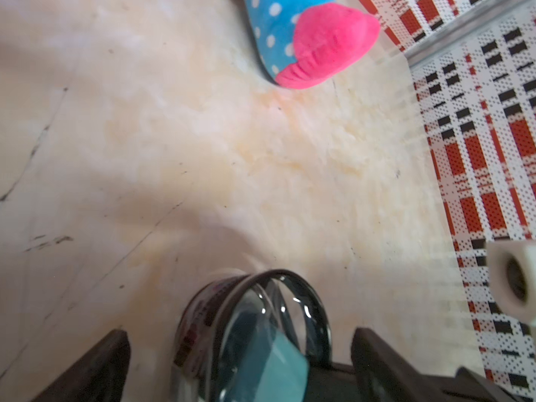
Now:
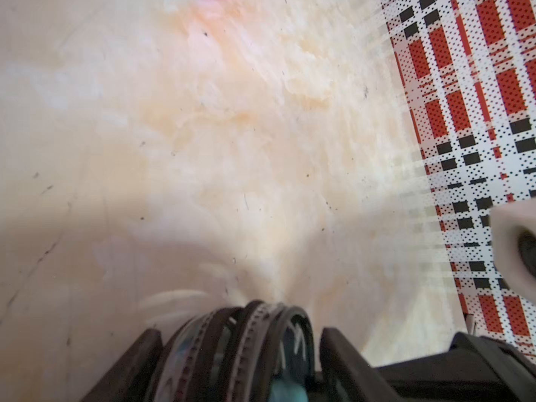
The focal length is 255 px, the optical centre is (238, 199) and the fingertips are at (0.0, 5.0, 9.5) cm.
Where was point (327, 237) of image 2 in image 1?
[349, 275]
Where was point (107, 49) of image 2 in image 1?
[224, 107]
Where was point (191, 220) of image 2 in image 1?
[252, 218]
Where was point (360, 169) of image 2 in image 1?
[386, 234]
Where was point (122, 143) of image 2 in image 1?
[222, 159]
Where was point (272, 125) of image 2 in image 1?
[315, 176]
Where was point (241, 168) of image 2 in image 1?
[289, 198]
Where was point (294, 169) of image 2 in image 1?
[327, 212]
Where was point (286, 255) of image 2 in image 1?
[313, 273]
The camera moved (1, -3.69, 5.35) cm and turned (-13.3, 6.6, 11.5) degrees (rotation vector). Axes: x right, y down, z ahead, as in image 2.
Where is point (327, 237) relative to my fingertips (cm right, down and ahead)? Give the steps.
Same point in image 1: (349, 275)
Lens distortion: small
With the camera's turn undone = (349, 275) rotated by (13.3, -6.6, -11.5) degrees = (319, 193)
Disparity in y = 193 - 237 = -44 px
Pixels from centre = 193 - 199 = -6 px
Depth = (focal length × move down - pixels from centre × move ahead) / disparity = (255 × (-3.69) - (-6) × 5.35) / (-44) = (-940.95 - (-32.1)) / (-44) = -908.85 / (-44) = 20.7 cm
Right of the camera ≈ 7.2 cm
Down from the camera ≈ 2.9 cm
Offset = (right, down, depth) - fingertips = (7.2, 2.9, 20.7) - (0.0, 5.0, 9.5) = (7.2, -2.1, 11.2) cm
Between the fingers? no
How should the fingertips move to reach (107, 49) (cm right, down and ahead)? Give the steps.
Same point in image 1: (224, 107)
Lens distortion: small
With the camera's turn undone = (224, 107) rotated by (13.3, -6.6, -11.5) degrees = (163, 39)
Disparity in x = 163 - 107 = 56 px
Pixels from centre = 163 - 238 = -75 px
Depth = (focal length × move right - pixels from centre × move ahead) / disparity = (255 × 1 - (-75) × 5.35) / 56 = (255 - (-401.25)) / 56 = 656.25 / 56 = 11.7 cm
Right of the camera ≈ -6.0 cm
Down from the camera ≈ -6.4 cm
Offset = (right, down, depth) - fingertips = (-6.0, -6.4, 11.7) - (0.0, 5.0, 9.5) = (-6.0, -11.4, 2.2) cm
Between the fingers? no
